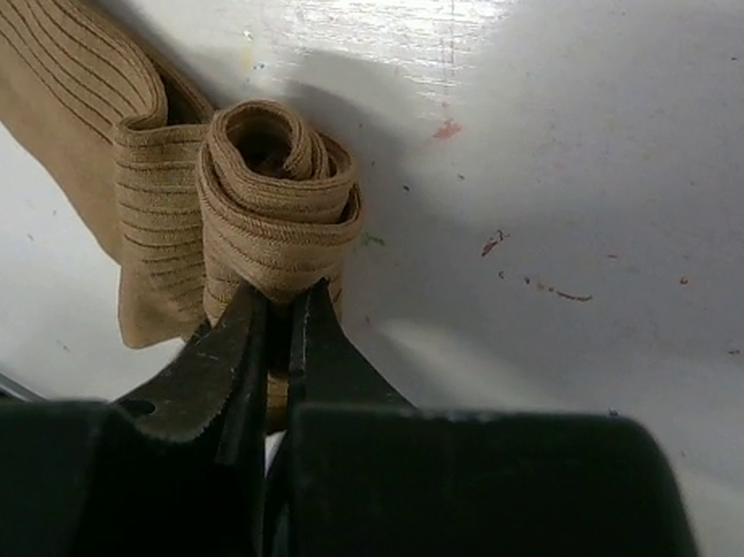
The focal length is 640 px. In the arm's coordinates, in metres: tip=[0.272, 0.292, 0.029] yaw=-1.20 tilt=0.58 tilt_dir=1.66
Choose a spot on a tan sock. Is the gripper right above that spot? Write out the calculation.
Tan sock: at (205, 202)
Spot straight below the gripper: (329, 243)
Error right in the image: about -0.013 m
Error up in the image: about 0.028 m
Image right, in the arm's axes = (cos(yaw), sin(yaw)) = (cos(-1.20), sin(-1.20)) = (0.362, -0.932)
Image up, in the arm's axes = (-sin(yaw), cos(yaw)) = (0.932, 0.362)
Move = error right * image right + error up * image up = -0.013 * (0.362, -0.932) + 0.028 * (0.932, 0.362) = (0.021, 0.022) m
Target = tip + move = (0.272, 0.292) + (0.021, 0.022) = (0.293, 0.314) m
Distance to move = sqrt(0.021^2 + 0.022^2) = 0.030 m
Lined up (within 0.02 m)? 0.030 >= 0.02, so no
